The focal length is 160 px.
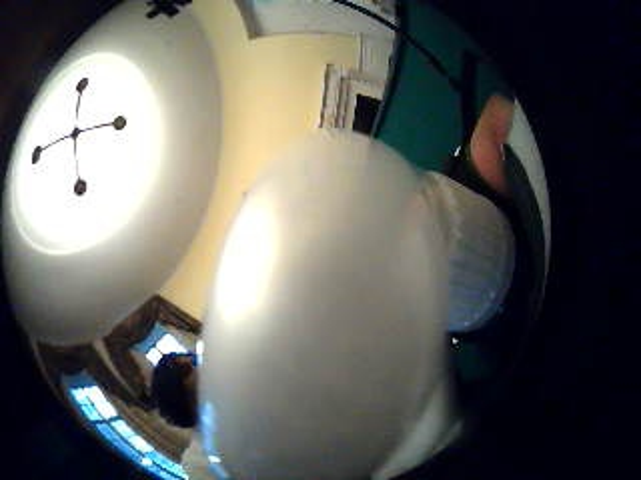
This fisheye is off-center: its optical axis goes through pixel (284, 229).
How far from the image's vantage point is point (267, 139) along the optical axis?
326.7 centimetres

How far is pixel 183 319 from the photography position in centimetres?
208.8

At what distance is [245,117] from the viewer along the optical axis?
10.350 ft

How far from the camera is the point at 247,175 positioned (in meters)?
3.64

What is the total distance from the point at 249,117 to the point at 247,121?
0.11m

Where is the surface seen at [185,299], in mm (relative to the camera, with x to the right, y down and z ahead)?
(-1924, 1358, 2532)

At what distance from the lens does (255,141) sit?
11.039 ft

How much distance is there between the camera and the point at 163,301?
2249mm

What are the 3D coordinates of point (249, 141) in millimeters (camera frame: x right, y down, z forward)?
(-845, -2162, 3402)

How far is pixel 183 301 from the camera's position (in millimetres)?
2511

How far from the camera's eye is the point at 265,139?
129.22 inches

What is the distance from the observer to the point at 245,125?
3259 millimetres

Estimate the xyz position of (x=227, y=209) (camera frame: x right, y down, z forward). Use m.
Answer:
(-1.418, -0.517, 3.724)
